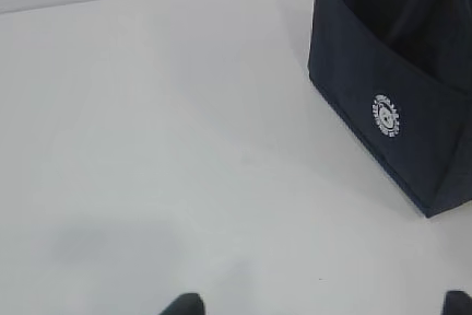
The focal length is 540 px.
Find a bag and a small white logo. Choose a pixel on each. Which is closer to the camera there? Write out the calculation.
Bag: at (449, 47), depth ~ 35.3 cm
Small white logo: at (387, 114), depth ~ 43.1 cm
Compare the depths: 35.3 < 43.1
Closer to the camera: bag
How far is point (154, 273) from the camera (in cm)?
42.1
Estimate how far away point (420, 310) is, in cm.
39.6
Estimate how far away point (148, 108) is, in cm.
54.2
